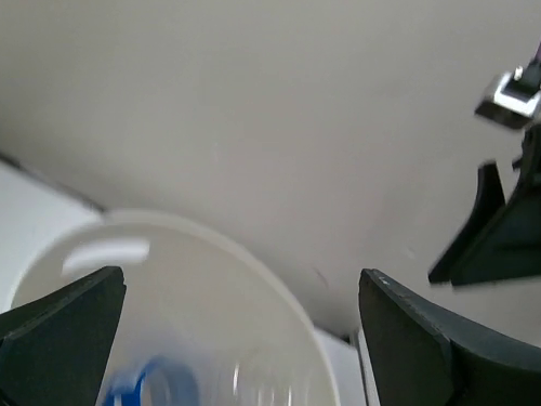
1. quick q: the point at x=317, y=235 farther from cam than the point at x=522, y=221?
Yes.
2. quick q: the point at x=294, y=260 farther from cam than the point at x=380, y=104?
Yes.
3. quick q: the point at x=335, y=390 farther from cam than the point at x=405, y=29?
No.
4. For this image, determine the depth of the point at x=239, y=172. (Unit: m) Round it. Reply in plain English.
The camera is 0.62 metres from the point at x=239, y=172.
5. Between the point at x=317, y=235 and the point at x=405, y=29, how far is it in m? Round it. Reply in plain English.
Roughly 0.31 metres in a straight line.
